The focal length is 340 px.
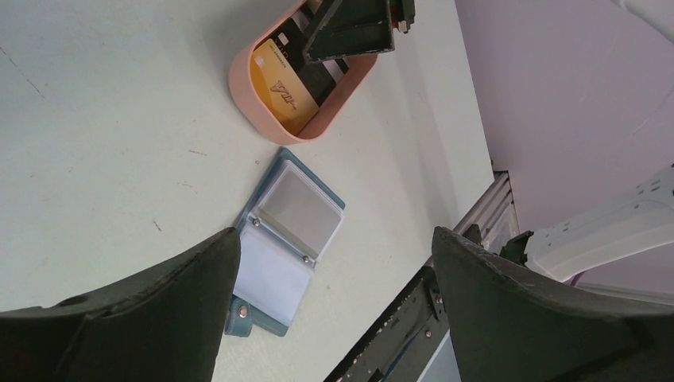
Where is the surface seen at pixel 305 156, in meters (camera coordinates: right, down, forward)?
(-0.036, -0.039, 0.368)

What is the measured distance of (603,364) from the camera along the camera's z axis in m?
0.056

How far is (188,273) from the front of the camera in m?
0.098

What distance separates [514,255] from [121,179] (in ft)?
1.609

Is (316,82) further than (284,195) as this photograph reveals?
Yes

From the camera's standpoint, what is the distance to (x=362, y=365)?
1.372ft

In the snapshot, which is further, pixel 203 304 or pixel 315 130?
pixel 315 130

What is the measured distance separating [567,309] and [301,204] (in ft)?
0.967

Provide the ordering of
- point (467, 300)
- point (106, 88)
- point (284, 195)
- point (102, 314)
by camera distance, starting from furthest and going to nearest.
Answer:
1. point (284, 195)
2. point (106, 88)
3. point (467, 300)
4. point (102, 314)

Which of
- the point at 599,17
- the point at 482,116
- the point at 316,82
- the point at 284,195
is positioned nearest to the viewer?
the point at 284,195

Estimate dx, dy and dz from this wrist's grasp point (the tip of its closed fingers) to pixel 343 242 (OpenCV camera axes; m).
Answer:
(0.007, 0.041, 0.257)

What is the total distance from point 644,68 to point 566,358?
2.348 feet

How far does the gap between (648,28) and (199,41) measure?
66.5 centimetres

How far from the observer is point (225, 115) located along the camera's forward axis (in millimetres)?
305

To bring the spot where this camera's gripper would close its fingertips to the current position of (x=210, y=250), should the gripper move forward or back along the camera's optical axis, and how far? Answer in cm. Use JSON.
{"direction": "back", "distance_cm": 3.5}

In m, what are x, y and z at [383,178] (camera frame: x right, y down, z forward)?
(0.060, -0.019, 0.462)

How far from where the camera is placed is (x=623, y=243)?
1.210 ft

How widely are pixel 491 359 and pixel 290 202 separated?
26.3 centimetres

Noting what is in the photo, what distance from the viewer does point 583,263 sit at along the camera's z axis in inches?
16.18

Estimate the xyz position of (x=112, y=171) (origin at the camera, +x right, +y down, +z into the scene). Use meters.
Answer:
(-0.163, -0.015, 0.243)

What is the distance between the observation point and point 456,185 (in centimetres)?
60.9

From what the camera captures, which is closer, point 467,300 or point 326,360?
point 467,300

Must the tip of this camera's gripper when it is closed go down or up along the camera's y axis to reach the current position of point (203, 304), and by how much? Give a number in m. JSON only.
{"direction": "down", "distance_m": 0.018}

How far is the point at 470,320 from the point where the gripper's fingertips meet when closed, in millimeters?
65

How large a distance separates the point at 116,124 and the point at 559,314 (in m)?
0.282

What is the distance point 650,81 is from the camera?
0.559 m

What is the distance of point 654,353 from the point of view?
0.048m
